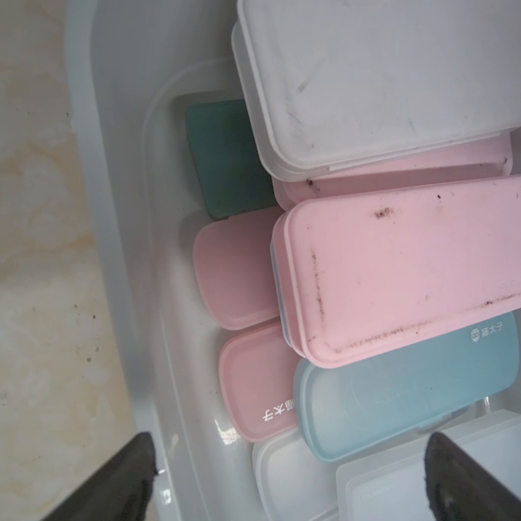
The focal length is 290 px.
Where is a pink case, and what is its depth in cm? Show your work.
Location: (409, 266)
Edge pixels: (400, 188), (420, 341)
Size in pixels = sqrt((420 - 400)^2 + (341 - 188)^2) = 154 px
Physical size: about 8.6 cm
Depth = focal length * physical size / size in pixels = 290 * 8.6 / 154 = 16.2 cm
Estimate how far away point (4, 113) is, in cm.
17.9
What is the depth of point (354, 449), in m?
0.214
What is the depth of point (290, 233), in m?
0.147
